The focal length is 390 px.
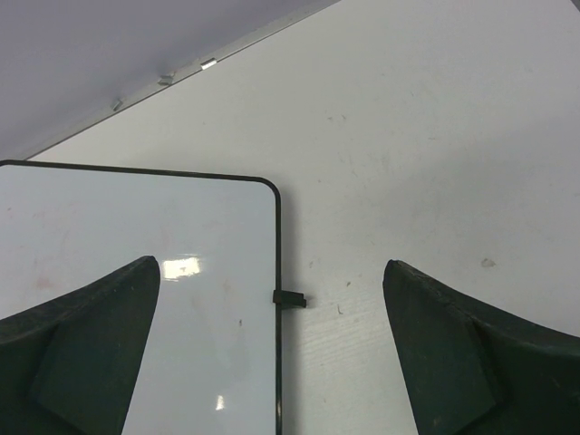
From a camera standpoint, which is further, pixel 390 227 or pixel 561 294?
pixel 390 227

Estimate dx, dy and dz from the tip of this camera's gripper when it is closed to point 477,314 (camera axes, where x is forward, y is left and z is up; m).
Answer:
(-0.060, -0.050, -0.004)

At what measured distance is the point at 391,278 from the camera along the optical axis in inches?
5.48

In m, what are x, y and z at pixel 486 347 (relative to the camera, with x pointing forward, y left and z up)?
(0.077, -0.038, -0.025)

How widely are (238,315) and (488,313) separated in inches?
12.42

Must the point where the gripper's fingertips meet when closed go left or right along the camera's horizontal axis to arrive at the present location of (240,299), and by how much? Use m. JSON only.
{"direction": "left", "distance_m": 0.041}

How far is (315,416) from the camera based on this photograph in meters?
0.378

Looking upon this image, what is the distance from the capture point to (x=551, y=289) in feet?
1.137

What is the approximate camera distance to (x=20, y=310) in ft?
1.109

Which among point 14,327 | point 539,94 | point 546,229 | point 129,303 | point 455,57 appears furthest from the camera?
point 455,57

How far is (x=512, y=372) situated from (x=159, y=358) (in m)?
0.340

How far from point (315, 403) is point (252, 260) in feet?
0.500

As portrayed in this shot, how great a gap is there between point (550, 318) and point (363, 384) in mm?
172

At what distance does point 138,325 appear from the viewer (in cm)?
12.3

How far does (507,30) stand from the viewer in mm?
432

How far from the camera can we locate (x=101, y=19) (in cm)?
50.8

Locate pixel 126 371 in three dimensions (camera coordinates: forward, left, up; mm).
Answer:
(113, 48, -45)

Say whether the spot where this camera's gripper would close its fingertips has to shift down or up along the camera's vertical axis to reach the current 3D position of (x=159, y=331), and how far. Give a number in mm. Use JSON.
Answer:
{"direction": "down", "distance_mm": 87}

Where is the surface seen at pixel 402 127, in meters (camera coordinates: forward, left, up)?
(0.440, -0.125, 0.100)

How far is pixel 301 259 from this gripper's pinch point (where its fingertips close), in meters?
0.285

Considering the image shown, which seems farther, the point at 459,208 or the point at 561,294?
the point at 459,208

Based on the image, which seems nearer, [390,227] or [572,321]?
[572,321]

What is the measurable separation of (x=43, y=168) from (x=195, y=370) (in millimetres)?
245

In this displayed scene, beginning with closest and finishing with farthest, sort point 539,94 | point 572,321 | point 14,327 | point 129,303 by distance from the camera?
point 14,327 → point 129,303 → point 572,321 → point 539,94

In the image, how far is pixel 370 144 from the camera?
0.447 meters

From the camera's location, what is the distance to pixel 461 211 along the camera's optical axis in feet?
1.286

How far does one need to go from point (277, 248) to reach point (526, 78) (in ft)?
1.023
